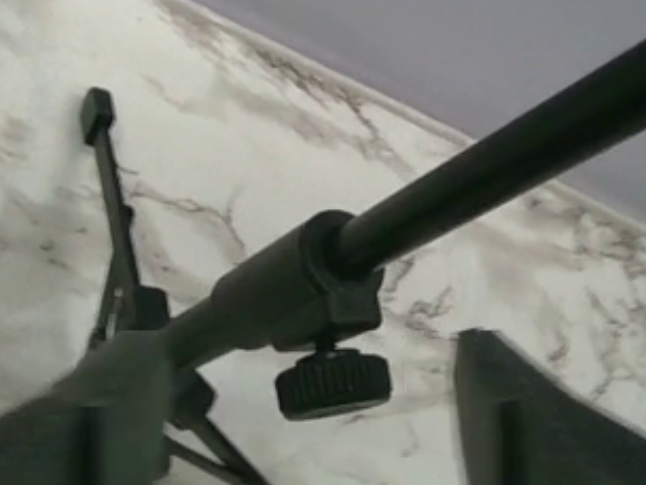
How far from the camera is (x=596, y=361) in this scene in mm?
439

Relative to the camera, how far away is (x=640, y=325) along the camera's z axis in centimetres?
47.4

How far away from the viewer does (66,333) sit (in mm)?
283

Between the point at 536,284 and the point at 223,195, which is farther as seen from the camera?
the point at 536,284

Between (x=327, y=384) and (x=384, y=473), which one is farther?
(x=384, y=473)

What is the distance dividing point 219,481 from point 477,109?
23.7 cm

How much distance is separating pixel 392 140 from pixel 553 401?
0.310 m

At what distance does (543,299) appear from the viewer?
43.1 cm

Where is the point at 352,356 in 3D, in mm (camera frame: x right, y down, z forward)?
(6, 21, 155)

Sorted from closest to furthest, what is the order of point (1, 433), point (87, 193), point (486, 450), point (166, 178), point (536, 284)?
point (1, 433) → point (486, 450) → point (87, 193) → point (166, 178) → point (536, 284)

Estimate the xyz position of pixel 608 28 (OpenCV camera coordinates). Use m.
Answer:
(0.130, -0.097, 0.374)

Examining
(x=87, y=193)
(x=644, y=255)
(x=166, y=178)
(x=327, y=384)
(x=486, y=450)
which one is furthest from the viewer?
(x=644, y=255)

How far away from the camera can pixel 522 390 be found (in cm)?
10.7

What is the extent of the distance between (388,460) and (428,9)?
19.8 centimetres

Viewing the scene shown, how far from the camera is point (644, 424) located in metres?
0.445

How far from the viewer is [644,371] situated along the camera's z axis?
0.460 metres

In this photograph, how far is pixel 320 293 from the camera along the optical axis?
0.503 ft

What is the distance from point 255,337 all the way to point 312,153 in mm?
214

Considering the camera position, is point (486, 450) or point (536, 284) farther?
point (536, 284)

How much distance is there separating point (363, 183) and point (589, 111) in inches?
10.74

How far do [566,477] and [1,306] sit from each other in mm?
232

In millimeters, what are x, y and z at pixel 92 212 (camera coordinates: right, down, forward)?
(-83, -11, 303)

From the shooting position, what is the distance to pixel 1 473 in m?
0.085
